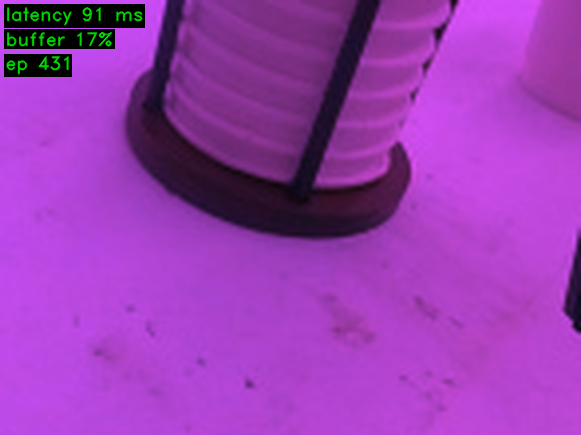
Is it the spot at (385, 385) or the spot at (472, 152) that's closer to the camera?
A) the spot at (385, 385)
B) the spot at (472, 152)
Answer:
A
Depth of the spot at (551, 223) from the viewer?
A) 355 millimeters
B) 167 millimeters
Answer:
A
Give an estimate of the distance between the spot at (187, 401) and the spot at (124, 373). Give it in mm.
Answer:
18 millimeters
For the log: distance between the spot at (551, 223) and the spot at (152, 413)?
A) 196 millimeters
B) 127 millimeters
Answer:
A
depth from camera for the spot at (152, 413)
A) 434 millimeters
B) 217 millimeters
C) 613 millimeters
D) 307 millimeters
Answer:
B
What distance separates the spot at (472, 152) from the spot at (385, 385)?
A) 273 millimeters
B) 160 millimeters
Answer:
B
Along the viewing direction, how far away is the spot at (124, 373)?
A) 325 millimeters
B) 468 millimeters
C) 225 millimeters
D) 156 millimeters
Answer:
C
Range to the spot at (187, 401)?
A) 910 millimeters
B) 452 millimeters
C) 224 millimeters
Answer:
C
